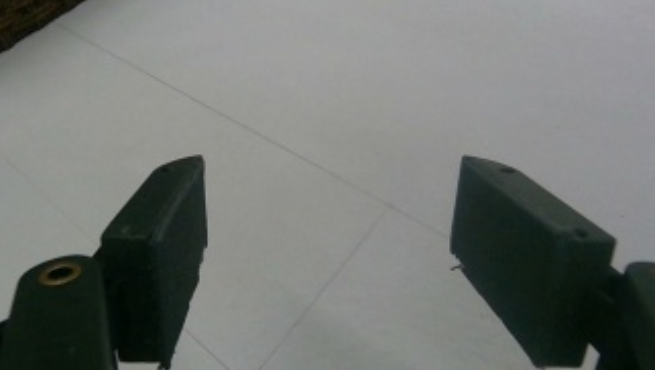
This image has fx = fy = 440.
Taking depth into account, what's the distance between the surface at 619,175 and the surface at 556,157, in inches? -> The surface at 556,157 lies at a distance from the surface at 619,175 of about 1.0 in.
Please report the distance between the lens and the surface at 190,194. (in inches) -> In camera coordinates, the surface at 190,194 has a depth of 3.4 in.
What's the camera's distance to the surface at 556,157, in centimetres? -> Measured from the camera, the surface at 556,157 is 20.5 cm away.
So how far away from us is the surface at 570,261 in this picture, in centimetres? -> The distance between the lens and the surface at 570,261 is 7.3 cm.
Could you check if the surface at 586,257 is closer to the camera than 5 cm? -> nope
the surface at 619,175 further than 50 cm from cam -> nope
